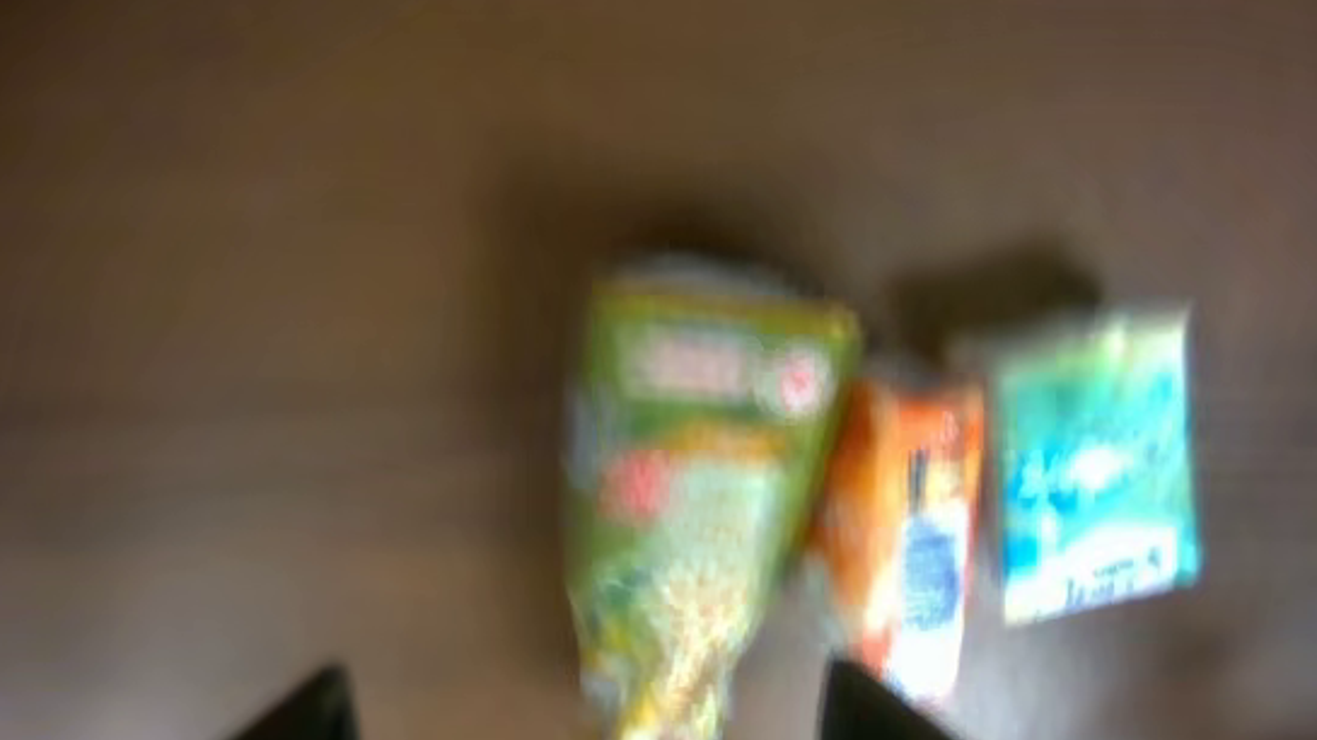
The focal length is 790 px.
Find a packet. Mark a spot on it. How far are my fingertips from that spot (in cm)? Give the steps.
Where the fingertips would meet: pixel (588, 700), depth ≈ 9.5 cm
Packet: pixel (714, 356), depth ≈ 14.2 cm
Forward = object depth - fingertip depth = 14.2 - 9.5 = 4.7 cm
Right of the fingertips ≈ 2.2 cm
Down from the fingertips ≈ -4.6 cm
Distance = sqrt(forward^2 + right^2 + down^2) = sqrt(4.7^2 + 2.2^2 + (-4.6)^2) = 6.9 cm
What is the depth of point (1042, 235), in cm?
18.1
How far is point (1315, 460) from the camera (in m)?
0.203
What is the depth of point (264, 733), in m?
0.074
